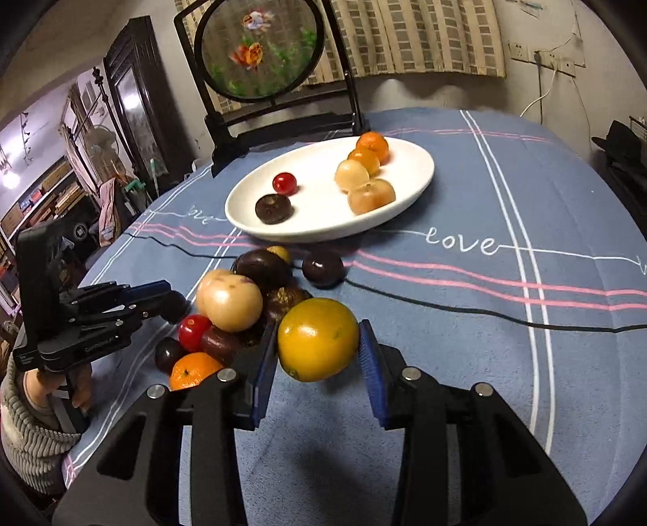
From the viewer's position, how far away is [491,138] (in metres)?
0.292

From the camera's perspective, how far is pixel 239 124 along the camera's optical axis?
1.199 meters

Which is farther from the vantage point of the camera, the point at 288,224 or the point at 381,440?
the point at 288,224

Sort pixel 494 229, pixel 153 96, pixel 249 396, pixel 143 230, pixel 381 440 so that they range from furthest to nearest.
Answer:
pixel 153 96
pixel 143 230
pixel 494 229
pixel 381 440
pixel 249 396

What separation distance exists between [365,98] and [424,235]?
988 millimetres

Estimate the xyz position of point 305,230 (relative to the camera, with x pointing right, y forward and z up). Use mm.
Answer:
(-12, 194, 26)

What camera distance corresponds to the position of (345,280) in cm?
19.1

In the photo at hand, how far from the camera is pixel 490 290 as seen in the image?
144mm

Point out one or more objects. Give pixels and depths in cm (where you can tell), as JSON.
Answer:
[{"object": "ribbed grey sleeve", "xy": [24, 429]}, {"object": "yellow-orange citrus", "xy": [318, 339], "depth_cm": 10.4}]

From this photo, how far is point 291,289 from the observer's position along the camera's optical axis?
178mm

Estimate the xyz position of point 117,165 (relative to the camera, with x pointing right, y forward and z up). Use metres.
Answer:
(-1.837, 1.548, 0.890)

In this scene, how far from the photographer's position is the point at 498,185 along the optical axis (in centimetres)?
21.5

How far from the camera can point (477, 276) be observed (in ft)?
0.514

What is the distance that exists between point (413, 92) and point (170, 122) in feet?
4.684

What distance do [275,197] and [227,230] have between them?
84 mm

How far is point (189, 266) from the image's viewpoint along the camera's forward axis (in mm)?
270

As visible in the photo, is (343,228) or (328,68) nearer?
(343,228)

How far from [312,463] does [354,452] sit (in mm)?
23
